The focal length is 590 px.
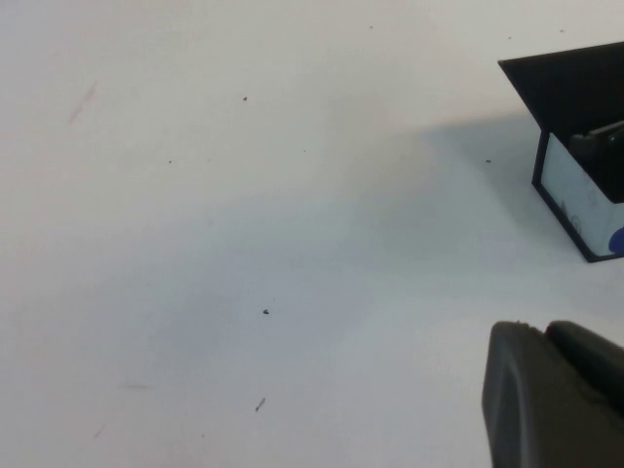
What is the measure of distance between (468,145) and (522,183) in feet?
0.169

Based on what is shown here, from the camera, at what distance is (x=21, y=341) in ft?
1.081

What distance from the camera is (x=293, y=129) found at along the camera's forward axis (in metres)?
0.449

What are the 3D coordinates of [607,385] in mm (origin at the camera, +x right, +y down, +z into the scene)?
(43, 21, 86)

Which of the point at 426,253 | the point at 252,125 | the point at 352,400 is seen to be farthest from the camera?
the point at 252,125

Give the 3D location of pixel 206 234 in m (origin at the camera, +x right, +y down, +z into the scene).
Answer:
(-0.065, -0.005, 0.374)

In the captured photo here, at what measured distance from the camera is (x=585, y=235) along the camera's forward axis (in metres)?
0.319

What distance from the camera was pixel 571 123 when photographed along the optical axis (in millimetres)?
312

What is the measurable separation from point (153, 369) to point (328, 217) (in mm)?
139

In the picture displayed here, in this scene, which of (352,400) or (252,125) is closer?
(352,400)

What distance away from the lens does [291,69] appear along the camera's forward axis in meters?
0.516

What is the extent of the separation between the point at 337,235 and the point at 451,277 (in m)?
0.074

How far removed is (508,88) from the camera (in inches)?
17.66

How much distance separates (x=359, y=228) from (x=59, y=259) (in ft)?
0.621

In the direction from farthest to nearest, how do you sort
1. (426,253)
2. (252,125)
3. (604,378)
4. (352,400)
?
(252,125) > (426,253) > (352,400) > (604,378)

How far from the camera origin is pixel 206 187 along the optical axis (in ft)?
1.343

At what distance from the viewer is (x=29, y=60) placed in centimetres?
59.7

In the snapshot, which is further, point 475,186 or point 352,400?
point 475,186

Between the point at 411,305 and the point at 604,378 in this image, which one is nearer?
the point at 604,378

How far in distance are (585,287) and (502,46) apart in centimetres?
26.7

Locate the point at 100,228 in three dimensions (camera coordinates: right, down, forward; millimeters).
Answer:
(-137, -9, 391)

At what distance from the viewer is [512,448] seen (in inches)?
3.76
